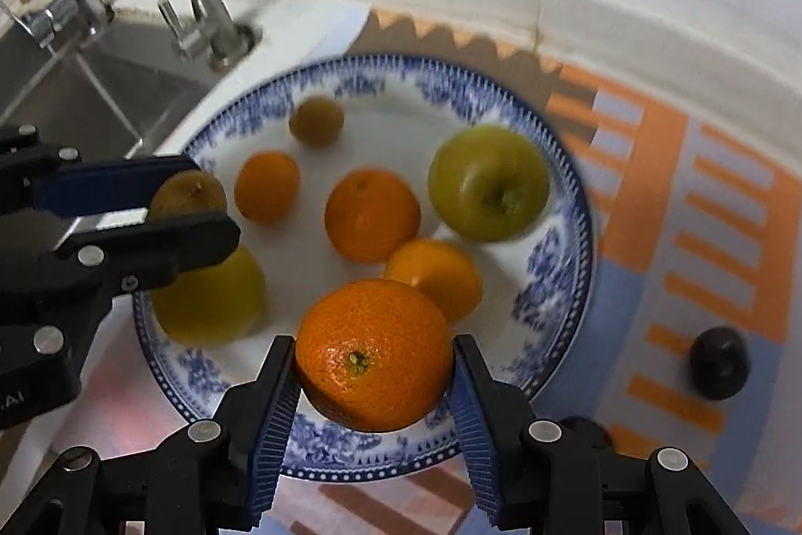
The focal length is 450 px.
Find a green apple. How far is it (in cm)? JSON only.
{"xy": [488, 181], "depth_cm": 16.0}
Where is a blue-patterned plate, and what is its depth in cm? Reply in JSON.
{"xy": [404, 106], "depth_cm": 23.2}
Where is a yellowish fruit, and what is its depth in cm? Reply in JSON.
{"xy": [215, 305], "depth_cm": 16.0}
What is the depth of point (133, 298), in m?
0.195
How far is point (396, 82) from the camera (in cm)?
23.8
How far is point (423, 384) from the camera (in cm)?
10.0
